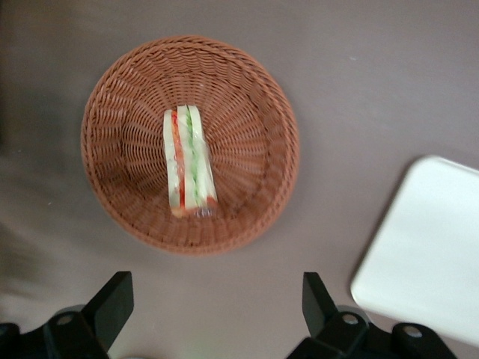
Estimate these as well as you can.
Query: Considering true physical size, which is larger: the sandwich located at <188, 161> or the basket located at <254, 89>?
Options: the sandwich | the basket
Result: the basket
Query: If the sandwich located at <188, 161> is your reference, is the tray located at <426, 247> up or down in this image?
Options: down | up
Result: down
Query: In this image, would the basket located at <254, 89> be right or left of the tray located at <426, 247>?
Options: right | left
Result: left
Query: Moving the sandwich located at <188, 161> horizontally to reach the tray located at <426, 247>: right or left?
Options: left | right
Result: right
Query: To head to the basket located at <254, 89>, should the sandwich located at <188, 161> move down or up in the image?
Options: down | up
Result: up
